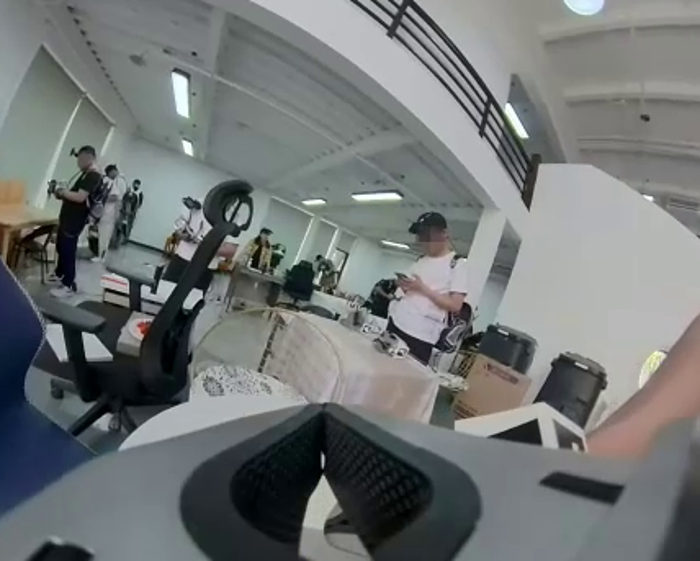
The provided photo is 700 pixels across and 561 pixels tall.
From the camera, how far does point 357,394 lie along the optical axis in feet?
3.128

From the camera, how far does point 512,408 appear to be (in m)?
2.087

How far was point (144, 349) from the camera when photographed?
0.568 metres

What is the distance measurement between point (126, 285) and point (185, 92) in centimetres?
233.5

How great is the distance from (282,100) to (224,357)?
117.58 inches

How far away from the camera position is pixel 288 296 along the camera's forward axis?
517.1cm

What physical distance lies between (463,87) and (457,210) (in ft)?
6.594

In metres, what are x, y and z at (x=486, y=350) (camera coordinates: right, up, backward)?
(1.551, -0.780, -2.581)

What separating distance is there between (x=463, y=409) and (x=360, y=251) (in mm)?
3988

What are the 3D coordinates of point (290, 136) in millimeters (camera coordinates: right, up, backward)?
(-857, 2178, -3342)

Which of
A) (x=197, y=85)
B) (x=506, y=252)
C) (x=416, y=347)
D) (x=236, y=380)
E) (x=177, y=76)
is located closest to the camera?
(x=236, y=380)

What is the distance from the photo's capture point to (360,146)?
293.3cm

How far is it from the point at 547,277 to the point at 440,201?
200.1 cm

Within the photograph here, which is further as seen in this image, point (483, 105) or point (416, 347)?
point (483, 105)

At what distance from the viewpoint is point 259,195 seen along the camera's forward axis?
5211mm

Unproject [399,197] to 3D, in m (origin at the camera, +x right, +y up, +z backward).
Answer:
(0.744, 1.225, -3.533)

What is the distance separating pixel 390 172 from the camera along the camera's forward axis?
359.5 cm

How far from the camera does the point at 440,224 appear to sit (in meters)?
1.438

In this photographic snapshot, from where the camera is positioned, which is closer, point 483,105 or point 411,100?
point 411,100

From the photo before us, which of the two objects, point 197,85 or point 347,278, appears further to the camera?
point 347,278

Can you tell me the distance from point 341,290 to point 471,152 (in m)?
3.928

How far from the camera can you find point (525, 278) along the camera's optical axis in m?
3.169

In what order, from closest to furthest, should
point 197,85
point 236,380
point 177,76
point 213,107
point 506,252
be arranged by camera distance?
point 236,380, point 177,76, point 197,85, point 213,107, point 506,252
